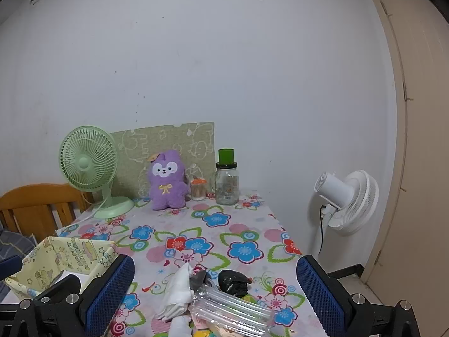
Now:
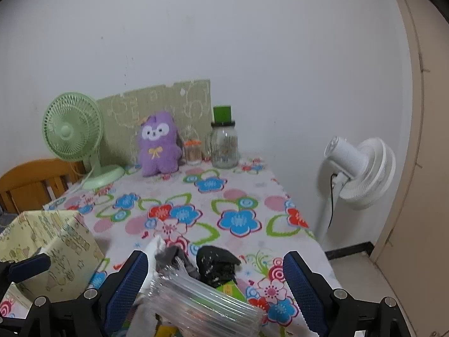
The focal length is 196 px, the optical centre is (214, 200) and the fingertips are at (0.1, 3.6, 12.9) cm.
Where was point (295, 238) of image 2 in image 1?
[291, 263]
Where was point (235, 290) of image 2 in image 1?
[252, 300]
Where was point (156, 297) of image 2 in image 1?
[197, 307]
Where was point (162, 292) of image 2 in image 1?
[201, 303]
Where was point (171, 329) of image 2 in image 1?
[205, 332]
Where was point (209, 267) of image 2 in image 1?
[229, 286]
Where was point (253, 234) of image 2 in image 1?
[257, 260]
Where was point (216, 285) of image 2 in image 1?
[238, 297]
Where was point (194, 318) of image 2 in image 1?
[227, 318]
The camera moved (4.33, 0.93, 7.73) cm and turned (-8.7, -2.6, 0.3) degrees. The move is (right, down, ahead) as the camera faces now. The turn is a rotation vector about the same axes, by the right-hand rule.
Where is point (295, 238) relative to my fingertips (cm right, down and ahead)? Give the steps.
Match in image 1: (291, 263)
Lens distortion: too large to triangulate
Depth ≈ 30.4 cm
Right of the camera ≈ 13.4 cm
Down from the camera ≈ 6.3 cm
Offset = (right, down, depth) - fingertips = (13.4, 6.3, 30.4) - (0.1, 3.6, 12.9) = (13.3, 2.7, 17.5) cm
If I closed now, would that point be between the fingertips? no
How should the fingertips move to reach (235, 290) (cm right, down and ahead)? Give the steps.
Match in image 1: (252, 300)
Lens distortion: too large to triangulate
Depth ≈ 18.3 cm
Right of the camera ≈ 2.1 cm
Down from the camera ≈ 9.1 cm
Offset = (right, down, depth) - fingertips = (2.1, 9.1, 18.3) - (0.1, 3.6, 12.9) = (2.0, 5.5, 5.4) cm
If I closed now, would that point be between the fingertips? no
